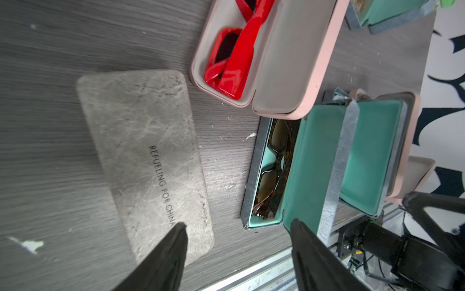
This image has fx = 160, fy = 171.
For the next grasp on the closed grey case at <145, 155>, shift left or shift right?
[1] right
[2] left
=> [2]
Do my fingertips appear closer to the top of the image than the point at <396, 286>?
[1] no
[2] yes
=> [2]
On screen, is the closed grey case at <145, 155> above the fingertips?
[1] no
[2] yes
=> [2]
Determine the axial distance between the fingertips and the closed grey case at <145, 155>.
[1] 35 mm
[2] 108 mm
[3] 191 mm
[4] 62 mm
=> [1]
